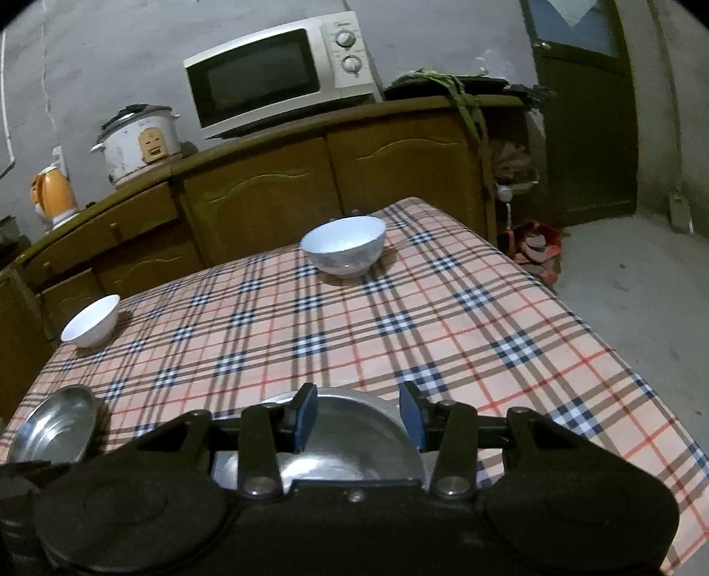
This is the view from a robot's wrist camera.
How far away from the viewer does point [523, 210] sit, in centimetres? about 111 cm
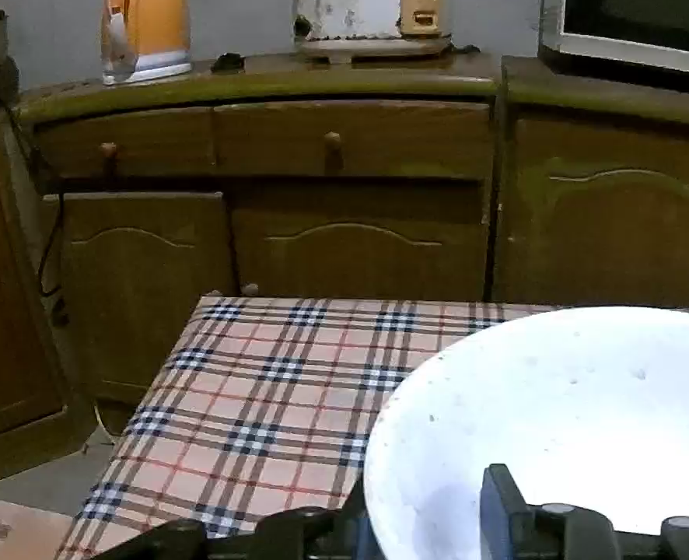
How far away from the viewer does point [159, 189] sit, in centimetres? about 88 cm
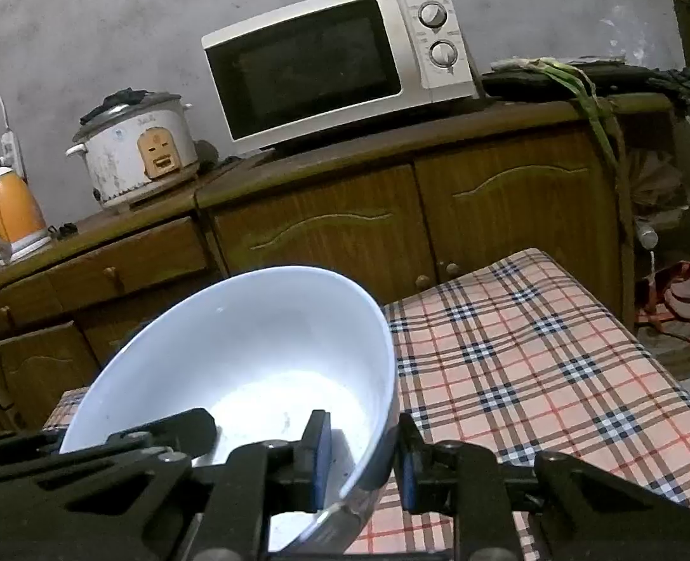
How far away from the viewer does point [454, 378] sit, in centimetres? about 55 cm
